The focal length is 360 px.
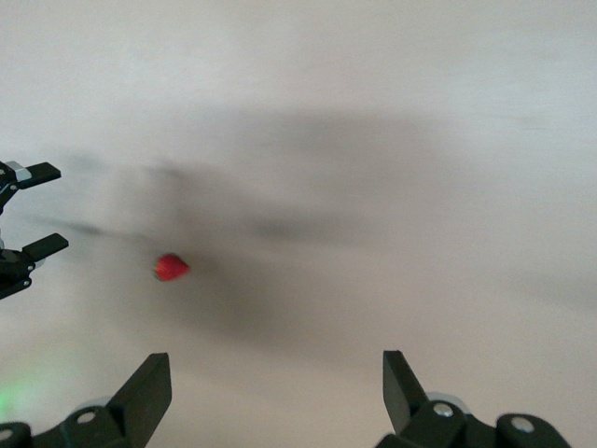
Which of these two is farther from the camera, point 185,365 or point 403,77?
point 185,365

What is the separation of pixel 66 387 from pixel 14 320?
0.139 m

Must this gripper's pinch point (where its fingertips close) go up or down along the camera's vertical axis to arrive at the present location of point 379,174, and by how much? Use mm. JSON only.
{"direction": "up", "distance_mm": 107}

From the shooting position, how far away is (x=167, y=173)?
15.88 inches

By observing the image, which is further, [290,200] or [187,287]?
[187,287]

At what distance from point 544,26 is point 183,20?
0.310 m

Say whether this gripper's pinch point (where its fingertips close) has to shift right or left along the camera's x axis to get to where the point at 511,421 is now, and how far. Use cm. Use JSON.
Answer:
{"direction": "right", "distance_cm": 6.8}

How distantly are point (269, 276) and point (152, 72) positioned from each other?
0.249 metres

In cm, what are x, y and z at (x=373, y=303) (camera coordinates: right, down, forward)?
(7.4, 8.0, 36.9)

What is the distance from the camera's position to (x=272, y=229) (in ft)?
1.252

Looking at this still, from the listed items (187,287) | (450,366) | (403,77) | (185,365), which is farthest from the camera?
(185,365)

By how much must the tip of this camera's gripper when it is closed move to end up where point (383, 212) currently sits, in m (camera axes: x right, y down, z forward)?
(0.089, -0.072, 0.175)

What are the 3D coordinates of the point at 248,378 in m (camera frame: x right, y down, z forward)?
(-0.066, 0.193, 0.454)

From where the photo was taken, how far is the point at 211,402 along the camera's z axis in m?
0.488

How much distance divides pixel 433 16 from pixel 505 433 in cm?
29.4

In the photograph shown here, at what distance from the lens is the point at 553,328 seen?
12.54 inches

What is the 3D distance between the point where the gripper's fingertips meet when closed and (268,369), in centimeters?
30.0

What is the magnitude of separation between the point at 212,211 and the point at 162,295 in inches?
5.68

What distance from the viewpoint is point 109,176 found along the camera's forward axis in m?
0.431

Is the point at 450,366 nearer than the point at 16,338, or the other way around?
the point at 450,366

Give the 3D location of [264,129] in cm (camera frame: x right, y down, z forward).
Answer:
(-3.6, -9.4, 35.4)

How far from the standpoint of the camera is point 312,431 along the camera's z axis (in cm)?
44.4

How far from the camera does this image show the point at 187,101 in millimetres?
371

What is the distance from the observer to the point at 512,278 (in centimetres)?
31.8

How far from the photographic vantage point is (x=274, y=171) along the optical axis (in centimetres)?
36.3

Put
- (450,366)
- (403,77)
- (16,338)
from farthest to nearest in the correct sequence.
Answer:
(16,338) → (450,366) → (403,77)

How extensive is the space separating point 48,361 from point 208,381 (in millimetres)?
311
